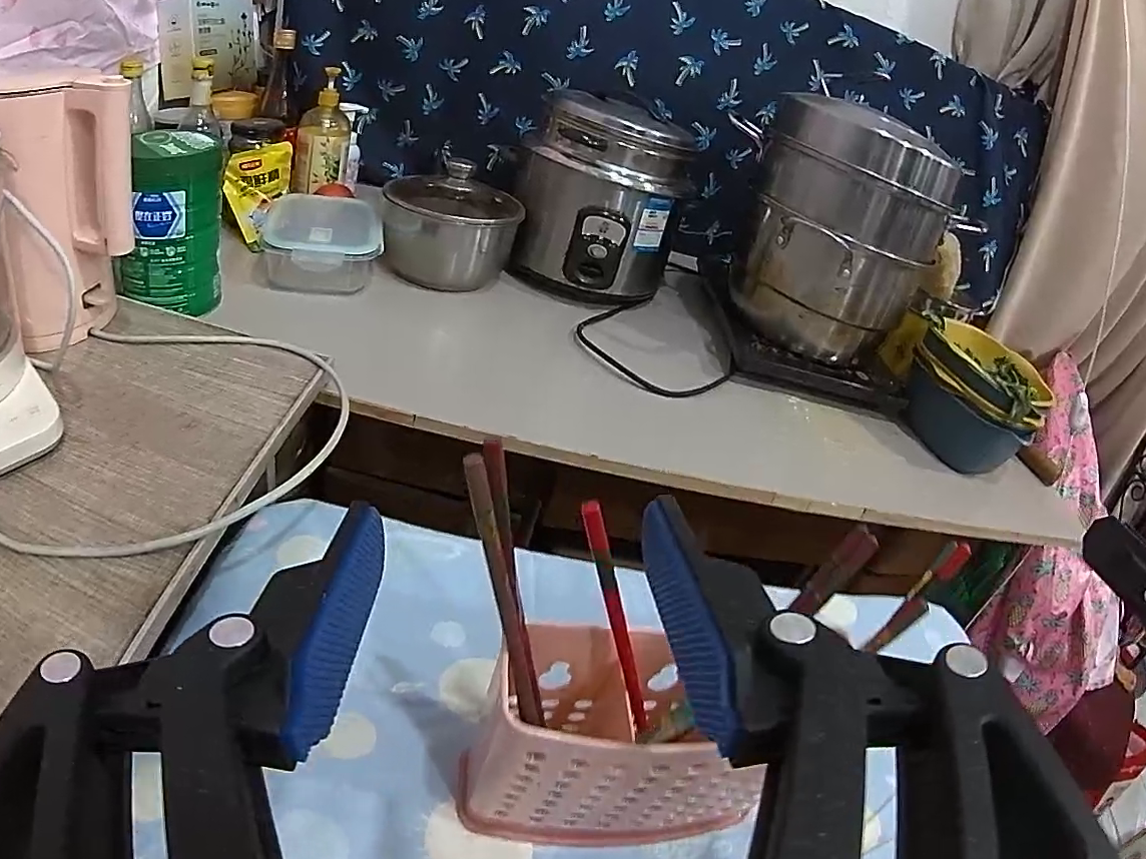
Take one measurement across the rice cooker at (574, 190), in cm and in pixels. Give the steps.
Real size ≈ 22.7 cm
Opposite edges: (518, 169), (675, 228)
Apparent size = √((675 − 518)² + (228 − 169)²) = 168 px
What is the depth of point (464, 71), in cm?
98.0
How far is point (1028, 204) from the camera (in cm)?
82.6
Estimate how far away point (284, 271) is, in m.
0.688
